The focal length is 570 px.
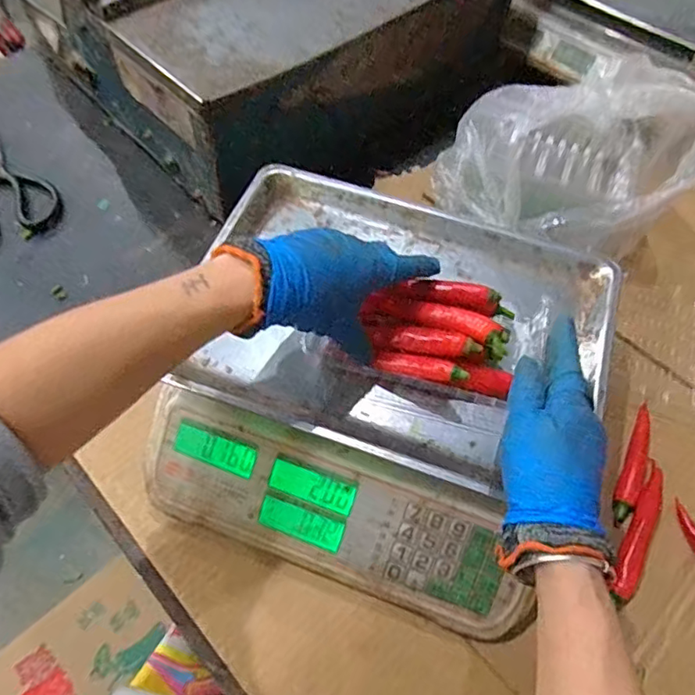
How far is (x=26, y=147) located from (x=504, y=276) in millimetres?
600

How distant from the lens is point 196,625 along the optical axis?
45.1 cm

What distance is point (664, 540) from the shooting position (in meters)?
0.488

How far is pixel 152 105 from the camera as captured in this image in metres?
0.597

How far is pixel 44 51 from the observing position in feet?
2.499

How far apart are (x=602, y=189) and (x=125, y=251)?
0.530 meters

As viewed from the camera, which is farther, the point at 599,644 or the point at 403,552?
the point at 403,552

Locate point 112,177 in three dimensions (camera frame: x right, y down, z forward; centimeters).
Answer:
(-28.5, -20.6, 69.0)

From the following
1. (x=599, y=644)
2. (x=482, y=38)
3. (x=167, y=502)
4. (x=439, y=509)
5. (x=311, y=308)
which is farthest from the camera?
(x=482, y=38)

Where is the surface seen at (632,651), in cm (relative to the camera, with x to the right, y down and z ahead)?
(22.6, 24.1, 45.0)

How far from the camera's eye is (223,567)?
47.3 cm

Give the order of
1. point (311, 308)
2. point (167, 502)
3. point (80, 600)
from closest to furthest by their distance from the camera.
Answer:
point (311, 308), point (167, 502), point (80, 600)

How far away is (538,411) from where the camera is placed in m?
0.359

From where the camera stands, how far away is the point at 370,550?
44.0 cm

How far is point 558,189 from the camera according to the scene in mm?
617

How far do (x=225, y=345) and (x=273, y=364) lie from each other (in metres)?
0.044

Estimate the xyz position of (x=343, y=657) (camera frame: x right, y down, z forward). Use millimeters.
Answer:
(-3, 240, 440)

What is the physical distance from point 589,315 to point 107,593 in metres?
1.174

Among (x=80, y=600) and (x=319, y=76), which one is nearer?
(x=319, y=76)

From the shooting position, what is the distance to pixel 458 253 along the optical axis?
515mm

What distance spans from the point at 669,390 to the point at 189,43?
1.915ft

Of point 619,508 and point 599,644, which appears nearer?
point 599,644

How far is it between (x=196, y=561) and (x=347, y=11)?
56.7 centimetres
